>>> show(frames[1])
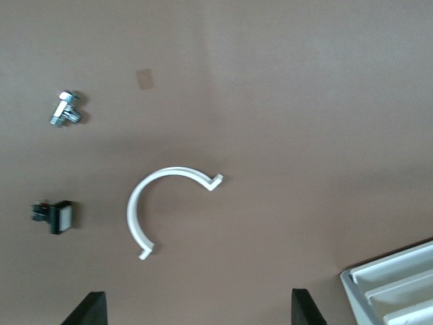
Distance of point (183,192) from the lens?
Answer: About 0.525 meters from the camera.
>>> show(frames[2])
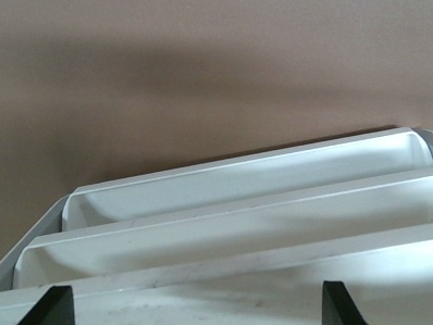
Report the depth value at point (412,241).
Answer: About 0.159 meters from the camera.
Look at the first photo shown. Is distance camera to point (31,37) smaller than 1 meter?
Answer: yes
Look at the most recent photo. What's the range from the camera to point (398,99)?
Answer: Roughly 0.290 meters from the viewpoint.
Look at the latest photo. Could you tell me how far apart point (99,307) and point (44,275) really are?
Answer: Around 0.087 meters, point to point.
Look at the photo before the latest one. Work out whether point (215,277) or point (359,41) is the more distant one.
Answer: I'd go with point (215,277).
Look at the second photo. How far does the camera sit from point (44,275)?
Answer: Close to 0.254 meters.
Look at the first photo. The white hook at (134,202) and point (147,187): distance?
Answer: They're about 0.033 meters apart.
